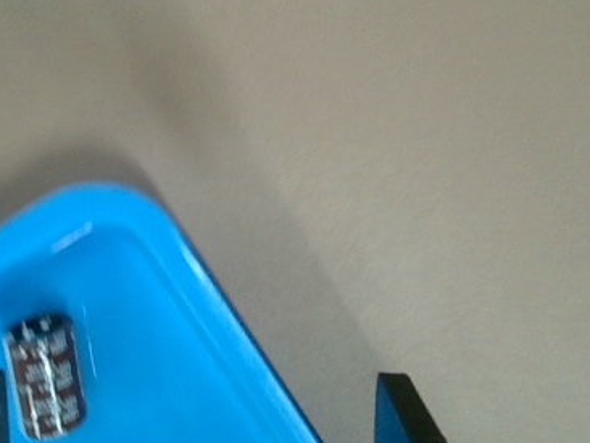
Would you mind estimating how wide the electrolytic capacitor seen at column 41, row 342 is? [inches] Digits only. 1.0
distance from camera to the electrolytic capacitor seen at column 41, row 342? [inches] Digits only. 10.0
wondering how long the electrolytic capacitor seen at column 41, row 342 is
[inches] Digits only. 2.0
